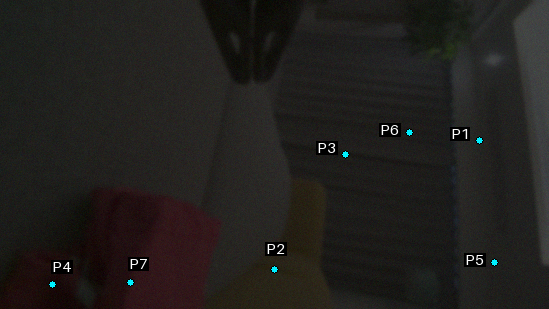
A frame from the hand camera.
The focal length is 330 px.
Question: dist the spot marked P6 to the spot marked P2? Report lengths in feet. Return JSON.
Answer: {"result_ft": 9.0}

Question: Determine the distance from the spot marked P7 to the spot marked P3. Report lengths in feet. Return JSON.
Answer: {"result_ft": 12.4}

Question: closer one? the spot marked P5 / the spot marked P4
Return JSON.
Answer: {"result": "spot marked P4"}

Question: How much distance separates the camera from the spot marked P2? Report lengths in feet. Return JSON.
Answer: {"result_ft": 5.3}

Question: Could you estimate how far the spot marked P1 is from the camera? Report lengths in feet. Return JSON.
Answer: {"result_ft": 11.6}

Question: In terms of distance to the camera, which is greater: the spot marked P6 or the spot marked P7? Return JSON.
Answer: {"result": "spot marked P6"}

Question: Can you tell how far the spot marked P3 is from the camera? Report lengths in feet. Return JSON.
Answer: {"result_ft": 12.5}

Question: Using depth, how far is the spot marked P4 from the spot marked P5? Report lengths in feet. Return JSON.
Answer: {"result_ft": 12.9}

